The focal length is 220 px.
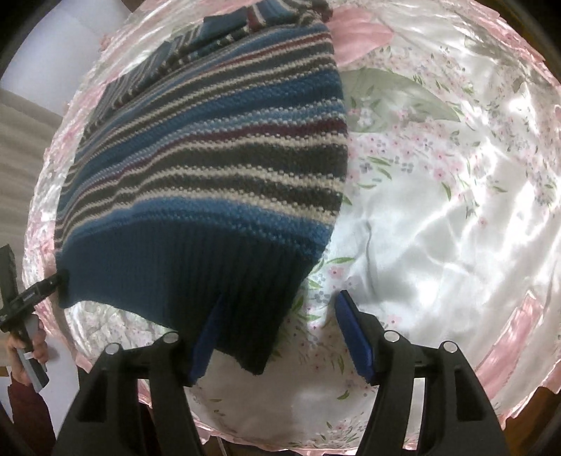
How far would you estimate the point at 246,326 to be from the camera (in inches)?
4.87

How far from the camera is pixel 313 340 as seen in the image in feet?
0.382

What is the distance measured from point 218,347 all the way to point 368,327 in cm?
10.1

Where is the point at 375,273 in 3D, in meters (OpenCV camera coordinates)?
(0.051, 0.018, 0.108)

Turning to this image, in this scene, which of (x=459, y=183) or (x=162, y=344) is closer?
(x=162, y=344)

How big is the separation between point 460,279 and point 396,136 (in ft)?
0.308

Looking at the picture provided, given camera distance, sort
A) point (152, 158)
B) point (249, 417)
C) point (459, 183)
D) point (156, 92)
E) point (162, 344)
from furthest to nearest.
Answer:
point (156, 92) > point (152, 158) > point (249, 417) > point (459, 183) > point (162, 344)

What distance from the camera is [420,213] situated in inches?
3.98

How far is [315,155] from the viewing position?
0.121 meters

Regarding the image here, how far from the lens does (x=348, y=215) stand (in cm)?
11.6

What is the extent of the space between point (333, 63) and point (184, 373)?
20.7cm

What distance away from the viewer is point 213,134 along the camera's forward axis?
0.150 metres

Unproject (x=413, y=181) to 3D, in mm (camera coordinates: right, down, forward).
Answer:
(76, -33, 104)

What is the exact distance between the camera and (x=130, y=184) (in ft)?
0.590

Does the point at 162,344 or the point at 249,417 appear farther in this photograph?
the point at 249,417

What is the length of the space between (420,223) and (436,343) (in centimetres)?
7.2

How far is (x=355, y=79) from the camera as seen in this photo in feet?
0.399
